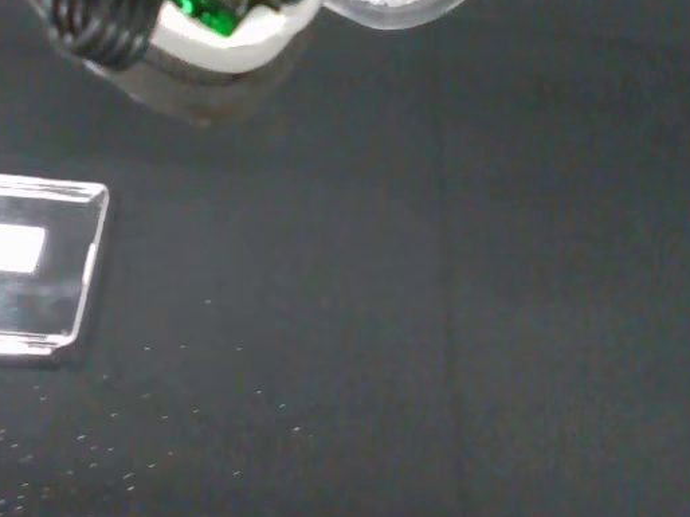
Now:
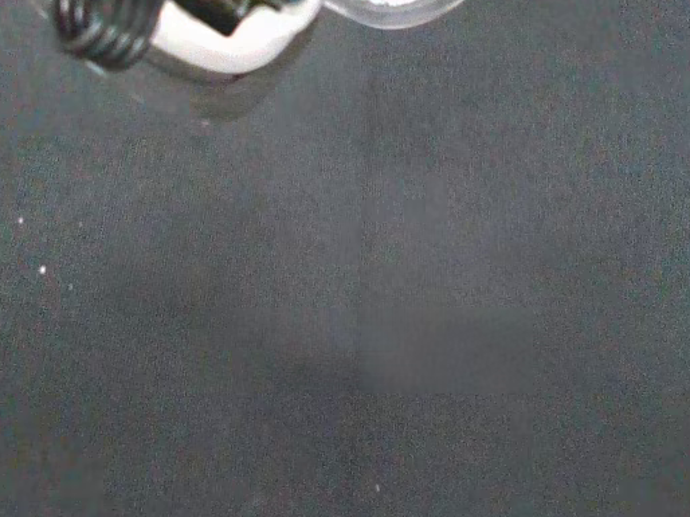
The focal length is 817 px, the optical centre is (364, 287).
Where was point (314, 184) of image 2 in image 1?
[429, 363]
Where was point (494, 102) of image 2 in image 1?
[523, 306]
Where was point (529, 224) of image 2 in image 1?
[553, 374]
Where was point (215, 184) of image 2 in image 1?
[377, 369]
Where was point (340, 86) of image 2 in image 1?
[435, 308]
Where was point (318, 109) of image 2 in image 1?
[425, 322]
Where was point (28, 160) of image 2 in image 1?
[283, 368]
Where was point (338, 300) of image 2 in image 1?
[451, 425]
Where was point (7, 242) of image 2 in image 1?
[280, 411]
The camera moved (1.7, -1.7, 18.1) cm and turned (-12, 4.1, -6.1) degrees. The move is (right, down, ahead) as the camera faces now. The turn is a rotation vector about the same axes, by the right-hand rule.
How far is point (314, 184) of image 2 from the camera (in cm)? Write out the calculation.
In image 1: (429, 363)
Lens distortion: small
Without the rotation = (429, 363) rotated by (12, -4.1, 6.1) degrees = (371, 195)
Shift in x = 371 - 314 = 57 px
Pixels from centre = 371 - 364 = 7 px
Depth = (focal length * move right - pixels from centre * move ahead) / shift = (817 * 1.7 - 7 * 18.1) / 57 = (1388.9 - 126.7) / 57 = 1262.2 / 57 = 22.1 cm
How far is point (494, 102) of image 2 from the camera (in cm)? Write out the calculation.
In image 1: (523, 306)
Lens distortion: small
Without the rotation = (523, 306) rotated by (12, -4.1, 6.1) degrees = (471, 148)
Shift in y = 148 - 102 = 46 px
Pixels from centre = 148 - 287 = -139 px
Depth = (focal length * move down - pixels from centre * move ahead) / shift = (817 * (-1.7) - (-139) * 18.1) / 46 = (-1388.9 - (-2515.9)) / 46 = 1127 / 46 = 24.5 cm
